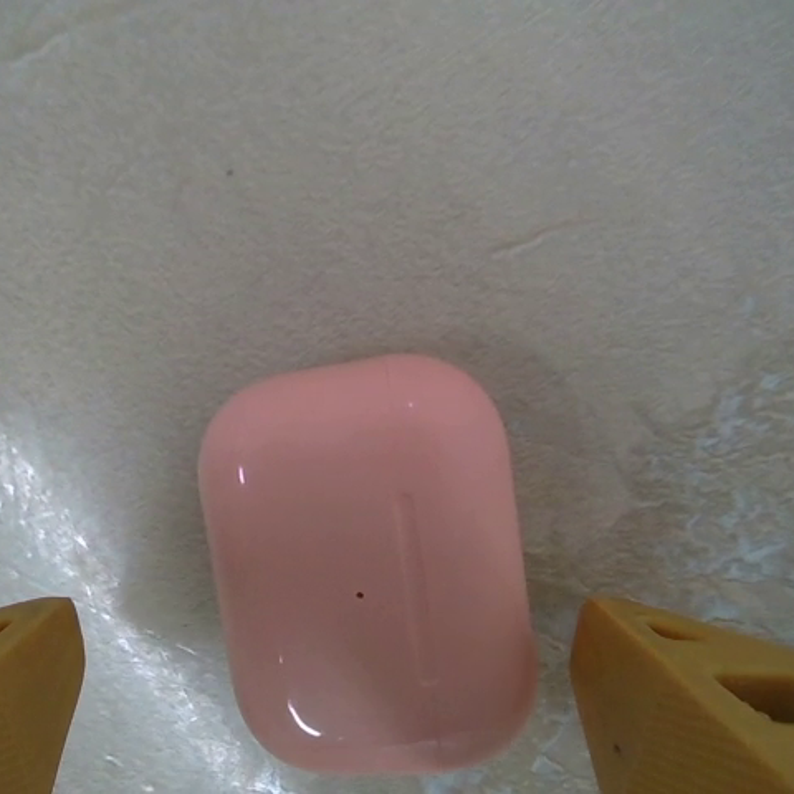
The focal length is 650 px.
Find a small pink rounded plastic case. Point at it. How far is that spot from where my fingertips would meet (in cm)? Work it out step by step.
Where the fingertips would meet: at (335, 640), depth ≈ 9.4 cm
Small pink rounded plastic case: at (361, 513), depth ≈ 8.4 cm
Forward = object depth - fingertip depth = 8.4 - 9.4 = -1.0 cm
Right of the fingertips ≈ 0.3 cm
Down from the fingertips ≈ -2.0 cm
Distance = √(forward² + right² + down²) = √((-1.0)² + 0.3² + (-2.0)²) = 2.3 cm
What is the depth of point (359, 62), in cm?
9.9
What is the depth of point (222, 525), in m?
0.089
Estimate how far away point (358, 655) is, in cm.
8.6
